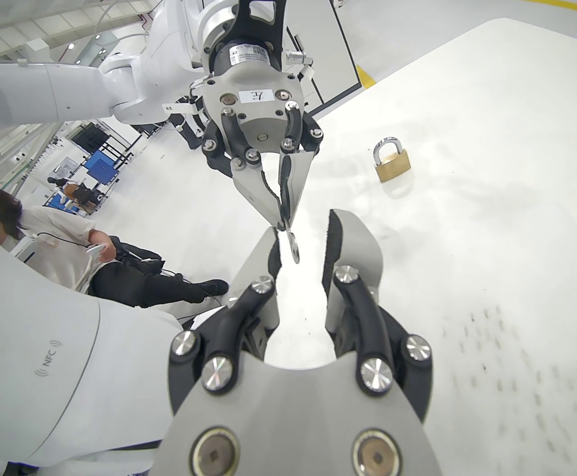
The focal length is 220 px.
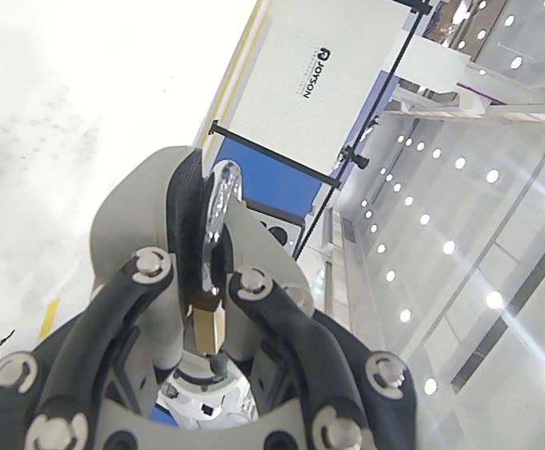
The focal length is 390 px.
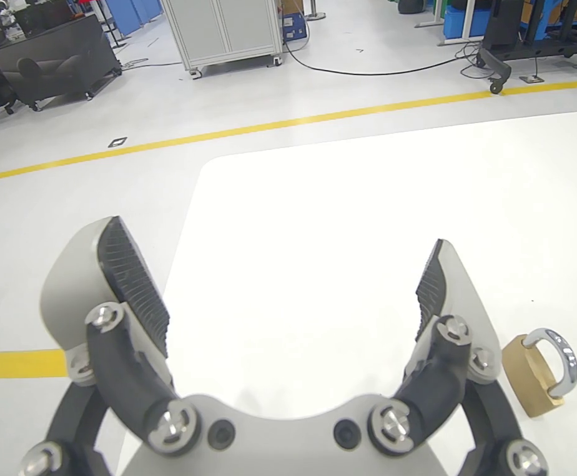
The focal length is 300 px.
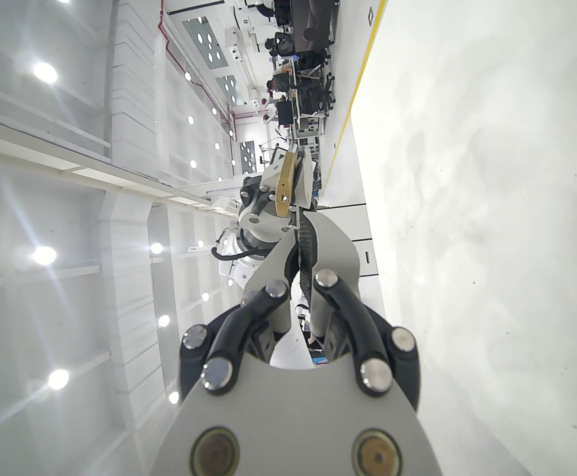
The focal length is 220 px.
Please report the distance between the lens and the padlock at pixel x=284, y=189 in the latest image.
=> 17.5cm
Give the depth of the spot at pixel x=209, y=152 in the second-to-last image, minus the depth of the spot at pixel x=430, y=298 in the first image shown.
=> 154.3cm
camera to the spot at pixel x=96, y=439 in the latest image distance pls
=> 210.8cm
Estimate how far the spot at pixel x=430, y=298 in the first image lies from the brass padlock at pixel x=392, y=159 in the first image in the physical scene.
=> 18.0cm
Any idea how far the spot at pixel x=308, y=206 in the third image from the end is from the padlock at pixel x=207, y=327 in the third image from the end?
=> 327.3cm
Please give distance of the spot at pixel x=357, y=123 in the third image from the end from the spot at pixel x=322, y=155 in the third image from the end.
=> 38.2cm
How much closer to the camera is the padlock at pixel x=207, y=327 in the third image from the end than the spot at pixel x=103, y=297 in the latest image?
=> 228.3cm
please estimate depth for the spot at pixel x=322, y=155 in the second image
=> 316.6cm
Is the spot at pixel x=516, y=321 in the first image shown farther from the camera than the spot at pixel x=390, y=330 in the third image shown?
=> No
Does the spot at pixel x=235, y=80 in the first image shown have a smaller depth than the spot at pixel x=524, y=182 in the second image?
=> Yes
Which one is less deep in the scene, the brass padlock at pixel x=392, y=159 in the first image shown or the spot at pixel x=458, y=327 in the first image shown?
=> The spot at pixel x=458, y=327 in the first image shown
